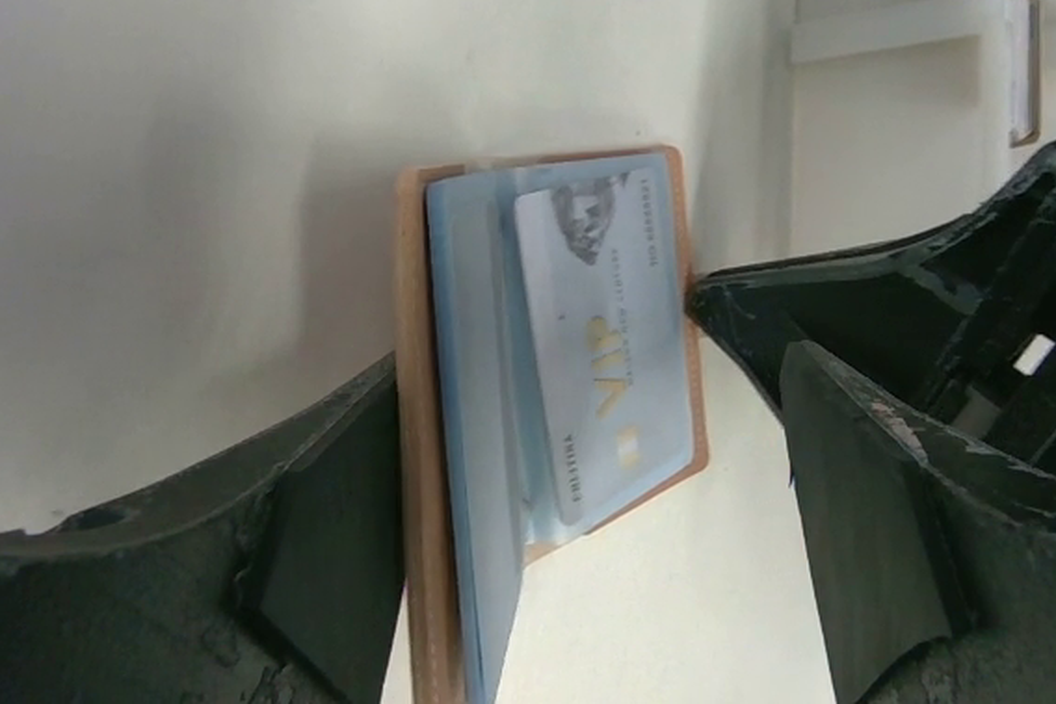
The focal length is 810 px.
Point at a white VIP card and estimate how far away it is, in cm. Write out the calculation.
Position in the image: (597, 249)
Edges: (588, 180), (635, 498)
Apparent span = sqrt((635 - 588)**2 + (498 - 180)**2) = 321 px
True span ~ 9.1 cm
Distance from the camera = focal length * true span / apparent span = 810 * 9.1 / 321 = 23.0 cm
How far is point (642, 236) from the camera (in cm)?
22.3
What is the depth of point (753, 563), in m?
0.293
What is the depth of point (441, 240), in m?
0.146
